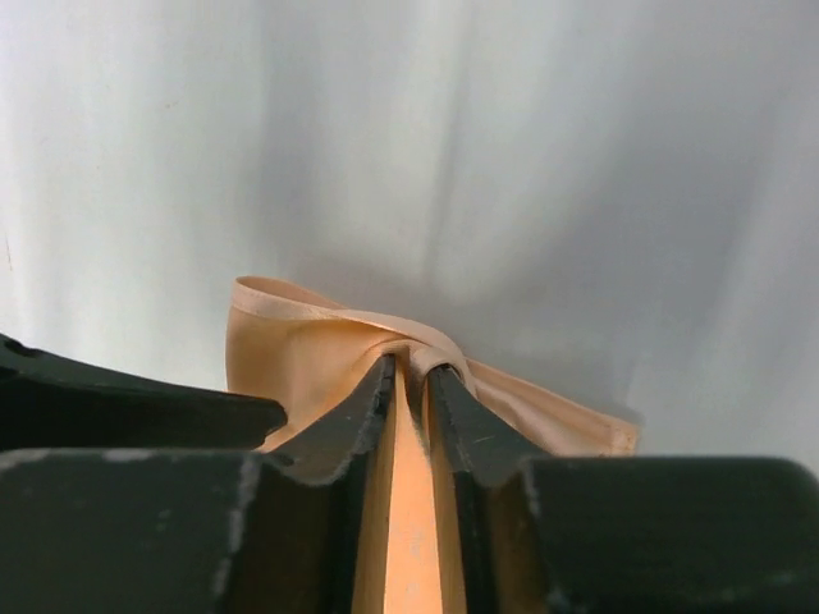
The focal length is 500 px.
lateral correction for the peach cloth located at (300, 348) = Left
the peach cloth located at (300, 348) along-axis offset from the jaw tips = 2.1 cm
